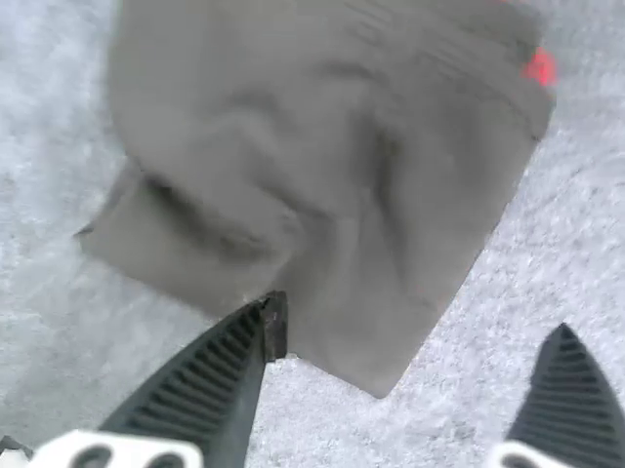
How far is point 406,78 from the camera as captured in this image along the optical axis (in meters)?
0.201

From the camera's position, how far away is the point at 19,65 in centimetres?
18.3

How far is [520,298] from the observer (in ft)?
0.818

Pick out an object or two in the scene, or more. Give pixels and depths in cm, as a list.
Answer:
- dark shirt (322, 166): 20.9 cm

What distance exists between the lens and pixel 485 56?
0.199 metres

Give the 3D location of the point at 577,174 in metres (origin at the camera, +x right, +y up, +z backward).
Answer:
(0.131, 0.031, -0.227)

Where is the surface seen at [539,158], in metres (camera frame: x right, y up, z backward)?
(0.109, 0.038, -0.222)

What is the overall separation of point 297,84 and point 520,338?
0.626ft

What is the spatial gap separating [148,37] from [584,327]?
0.904ft

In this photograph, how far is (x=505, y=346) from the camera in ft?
0.851

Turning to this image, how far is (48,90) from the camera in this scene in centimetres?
18.8

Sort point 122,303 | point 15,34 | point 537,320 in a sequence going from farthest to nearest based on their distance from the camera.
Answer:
1. point 537,320
2. point 122,303
3. point 15,34

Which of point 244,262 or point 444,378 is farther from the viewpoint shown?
point 444,378

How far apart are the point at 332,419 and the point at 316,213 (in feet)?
0.430

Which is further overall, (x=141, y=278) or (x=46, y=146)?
(x=141, y=278)

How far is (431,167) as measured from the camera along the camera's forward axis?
0.711 feet

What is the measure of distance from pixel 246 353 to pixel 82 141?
0.474 feet

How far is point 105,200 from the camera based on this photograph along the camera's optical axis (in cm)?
20.6
